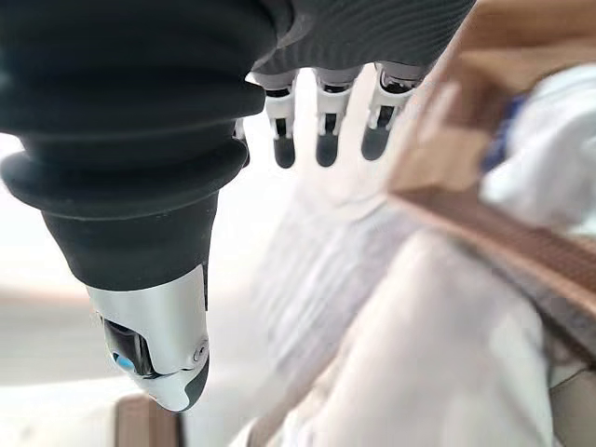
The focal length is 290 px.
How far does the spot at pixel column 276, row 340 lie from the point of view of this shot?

105.9 centimetres

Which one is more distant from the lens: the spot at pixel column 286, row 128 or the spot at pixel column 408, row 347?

the spot at pixel column 408, row 347

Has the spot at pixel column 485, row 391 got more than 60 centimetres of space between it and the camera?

nope

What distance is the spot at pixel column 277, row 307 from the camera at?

107.8 centimetres

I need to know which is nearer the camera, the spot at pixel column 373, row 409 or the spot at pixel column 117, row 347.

the spot at pixel column 117, row 347

